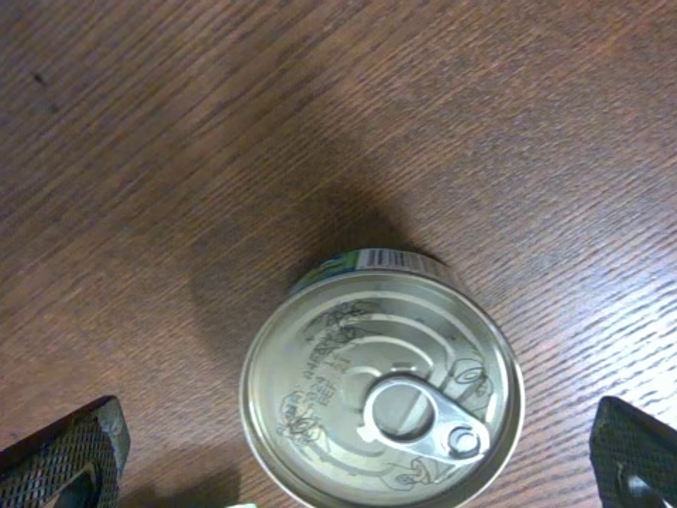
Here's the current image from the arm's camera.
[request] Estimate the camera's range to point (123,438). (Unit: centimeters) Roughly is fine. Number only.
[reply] 10
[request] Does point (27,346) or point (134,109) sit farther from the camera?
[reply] point (27,346)
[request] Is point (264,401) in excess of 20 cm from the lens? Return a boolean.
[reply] False
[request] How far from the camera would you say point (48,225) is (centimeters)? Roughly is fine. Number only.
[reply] 16
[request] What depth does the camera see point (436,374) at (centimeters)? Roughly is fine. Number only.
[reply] 12
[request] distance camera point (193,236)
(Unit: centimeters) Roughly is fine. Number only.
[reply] 15
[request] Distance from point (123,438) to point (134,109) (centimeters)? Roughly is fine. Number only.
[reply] 10
